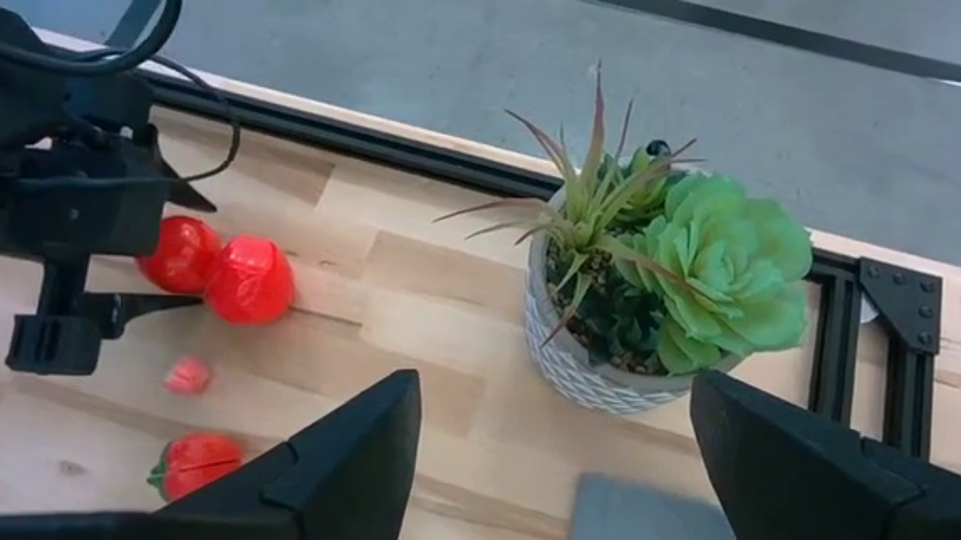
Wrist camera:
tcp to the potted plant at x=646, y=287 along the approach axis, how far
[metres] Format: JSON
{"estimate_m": 0.139}

